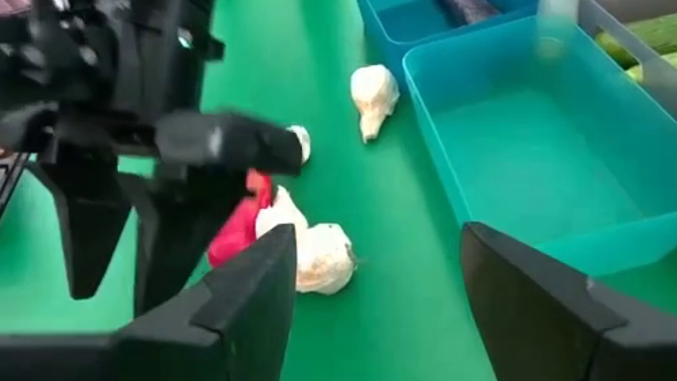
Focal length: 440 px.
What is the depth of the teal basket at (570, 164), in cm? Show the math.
Actual span ~ 20.2 cm
Edge pixels: (433, 42), (660, 258)
Span in pixels = sqrt((660 - 433)**2 + (258 - 42)**2) = 313 px
Distance = focal length * actual span / span in pixels = 440 * 20.2 / 313 = 28.4 cm
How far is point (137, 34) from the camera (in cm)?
19.5
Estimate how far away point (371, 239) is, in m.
0.31
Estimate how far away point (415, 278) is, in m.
0.28
